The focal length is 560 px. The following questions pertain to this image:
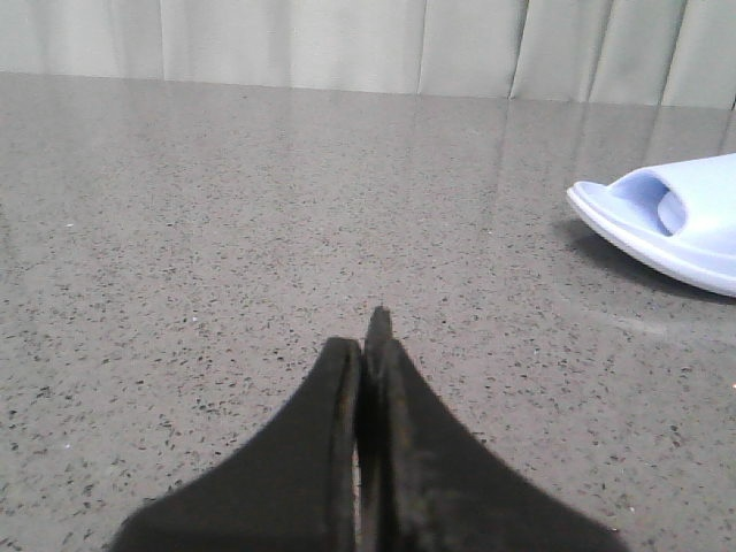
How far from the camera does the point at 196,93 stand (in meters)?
0.663

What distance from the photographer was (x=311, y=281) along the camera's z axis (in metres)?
0.295

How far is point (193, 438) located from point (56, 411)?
53mm

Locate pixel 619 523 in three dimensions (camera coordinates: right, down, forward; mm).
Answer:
(77, 84, 175)

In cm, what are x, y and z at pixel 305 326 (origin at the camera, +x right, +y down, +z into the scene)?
(-2.9, 3.5, 26.0)

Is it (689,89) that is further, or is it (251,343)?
(689,89)

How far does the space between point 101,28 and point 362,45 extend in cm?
31.4

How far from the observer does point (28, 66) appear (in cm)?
70.2

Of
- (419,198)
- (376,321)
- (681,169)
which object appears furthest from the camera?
(419,198)

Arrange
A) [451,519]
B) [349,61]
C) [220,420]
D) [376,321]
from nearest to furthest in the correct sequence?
[451,519] → [376,321] → [220,420] → [349,61]

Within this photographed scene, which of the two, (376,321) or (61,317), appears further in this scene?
(61,317)

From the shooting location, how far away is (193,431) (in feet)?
0.655

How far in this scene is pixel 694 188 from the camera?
31.4cm

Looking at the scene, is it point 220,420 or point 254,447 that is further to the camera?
point 220,420

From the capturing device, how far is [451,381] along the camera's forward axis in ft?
0.753

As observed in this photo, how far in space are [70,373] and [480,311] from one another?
18.1 centimetres

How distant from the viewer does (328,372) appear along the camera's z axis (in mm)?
97

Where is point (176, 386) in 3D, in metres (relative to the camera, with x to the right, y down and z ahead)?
(-0.074, 0.053, 0.219)

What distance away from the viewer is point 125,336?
0.809 feet

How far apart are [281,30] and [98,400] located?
576 millimetres

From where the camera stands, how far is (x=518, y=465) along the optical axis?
193mm

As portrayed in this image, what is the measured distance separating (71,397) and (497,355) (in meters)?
0.171

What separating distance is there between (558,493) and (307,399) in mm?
132
